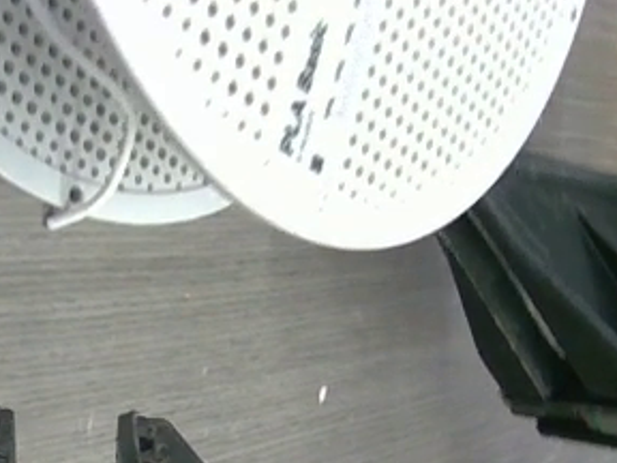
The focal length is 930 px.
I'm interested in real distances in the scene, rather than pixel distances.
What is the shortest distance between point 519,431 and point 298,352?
183 mm

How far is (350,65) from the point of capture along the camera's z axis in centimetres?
18.0

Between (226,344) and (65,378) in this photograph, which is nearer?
(65,378)

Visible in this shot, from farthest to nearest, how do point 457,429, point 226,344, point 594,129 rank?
point 594,129 → point 457,429 → point 226,344

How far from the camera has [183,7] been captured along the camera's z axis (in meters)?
0.142

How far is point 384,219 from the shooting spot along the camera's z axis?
0.195 m

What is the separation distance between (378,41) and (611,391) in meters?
0.130

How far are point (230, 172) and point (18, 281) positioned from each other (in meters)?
0.072

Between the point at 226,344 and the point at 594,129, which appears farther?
the point at 594,129

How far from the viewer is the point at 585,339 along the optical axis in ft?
0.862

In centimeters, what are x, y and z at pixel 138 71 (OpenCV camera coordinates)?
(-2.5, -2.3, 13.5)

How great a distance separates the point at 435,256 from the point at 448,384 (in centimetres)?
5.4

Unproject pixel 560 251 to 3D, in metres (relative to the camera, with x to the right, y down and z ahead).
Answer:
(0.065, 0.006, 0.269)

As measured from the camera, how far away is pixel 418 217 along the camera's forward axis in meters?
0.206

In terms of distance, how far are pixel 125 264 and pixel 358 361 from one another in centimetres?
11.9

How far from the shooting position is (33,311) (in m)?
0.204

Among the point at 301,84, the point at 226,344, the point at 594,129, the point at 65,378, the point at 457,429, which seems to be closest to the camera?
the point at 301,84

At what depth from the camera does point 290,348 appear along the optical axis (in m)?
0.289

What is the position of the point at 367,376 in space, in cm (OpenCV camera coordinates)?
(1.9, 5.0, 32.7)

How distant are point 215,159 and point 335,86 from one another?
0.116 ft

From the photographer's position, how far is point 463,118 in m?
0.218

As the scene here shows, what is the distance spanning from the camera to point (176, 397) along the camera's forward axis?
9.73 inches

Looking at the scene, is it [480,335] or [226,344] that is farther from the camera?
[480,335]
